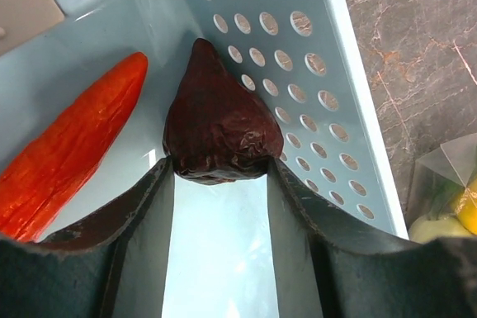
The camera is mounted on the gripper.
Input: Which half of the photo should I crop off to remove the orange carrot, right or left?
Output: Left.
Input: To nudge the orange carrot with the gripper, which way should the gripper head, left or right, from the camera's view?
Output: Left.
